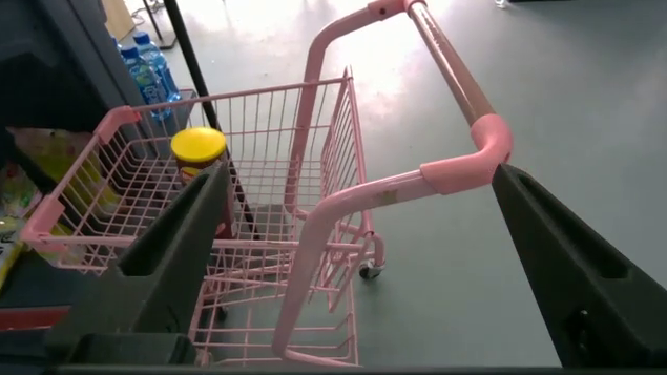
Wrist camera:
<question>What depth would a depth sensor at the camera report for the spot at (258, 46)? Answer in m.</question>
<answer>2.45 meters.</answer>
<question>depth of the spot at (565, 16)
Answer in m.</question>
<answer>The spot at (565, 16) sits about 2.55 meters away.</answer>
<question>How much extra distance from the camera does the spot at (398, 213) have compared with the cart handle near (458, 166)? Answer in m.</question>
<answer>About 1.09 meters.</answer>
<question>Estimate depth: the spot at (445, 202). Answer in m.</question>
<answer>1.39 meters or so.</answer>
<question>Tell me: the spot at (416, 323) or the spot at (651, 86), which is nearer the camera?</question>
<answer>The closer one is the spot at (416, 323).</answer>
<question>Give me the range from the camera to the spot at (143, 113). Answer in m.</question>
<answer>0.69 meters or so.</answer>
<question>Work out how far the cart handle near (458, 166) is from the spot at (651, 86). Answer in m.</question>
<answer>I get 2.42 meters.</answer>
